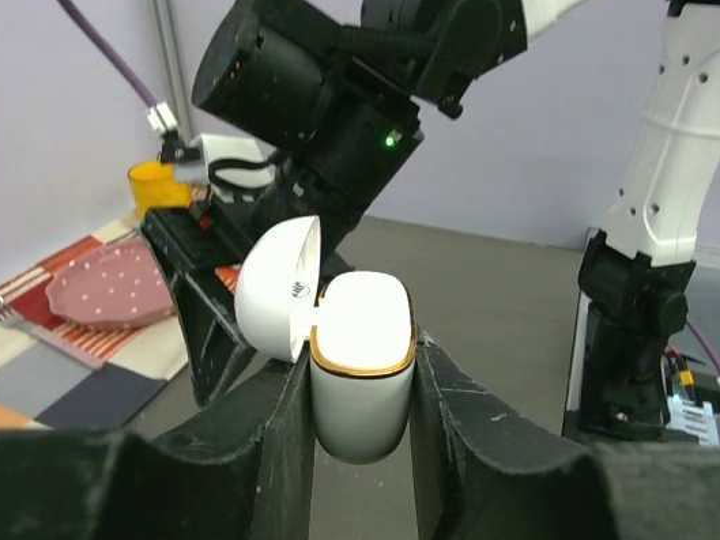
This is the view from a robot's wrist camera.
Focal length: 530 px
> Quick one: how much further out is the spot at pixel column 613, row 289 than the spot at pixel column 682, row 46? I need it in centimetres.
Something like 8.2 cm.
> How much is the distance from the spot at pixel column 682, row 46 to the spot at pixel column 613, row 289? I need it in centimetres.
Around 19.7 cm, point to point.
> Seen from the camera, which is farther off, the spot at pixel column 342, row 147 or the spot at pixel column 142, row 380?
The spot at pixel column 142, row 380 lies farther out.
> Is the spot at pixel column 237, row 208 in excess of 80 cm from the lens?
no
